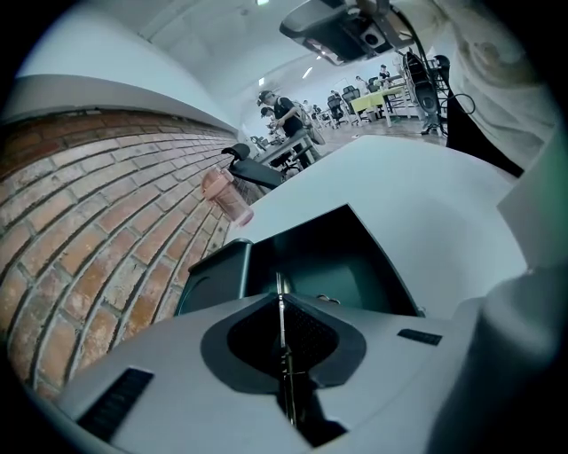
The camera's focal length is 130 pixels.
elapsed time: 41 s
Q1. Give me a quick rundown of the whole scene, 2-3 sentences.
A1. Wide fisheye view from a gripper over a white tabletop, with a dark open box right in front of the jaws. A brick wall runs along the left side. In the background there's a bright room with people, desks and chairs.

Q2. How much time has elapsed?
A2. 41 s have elapsed.

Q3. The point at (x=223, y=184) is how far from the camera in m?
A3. approx. 0.336m

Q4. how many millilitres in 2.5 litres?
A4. 2.5 litres is 2500 millilitres.

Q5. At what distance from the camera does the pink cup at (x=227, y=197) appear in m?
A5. approx. 0.357m

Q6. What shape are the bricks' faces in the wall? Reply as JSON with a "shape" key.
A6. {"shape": "rectangular"}

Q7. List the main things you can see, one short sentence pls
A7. I can see a gripper, a dark open box, a white table, a pinkish cup, a brick wall, chairs, desks and several people.

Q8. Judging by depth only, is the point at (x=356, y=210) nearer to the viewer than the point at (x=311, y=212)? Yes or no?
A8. yes

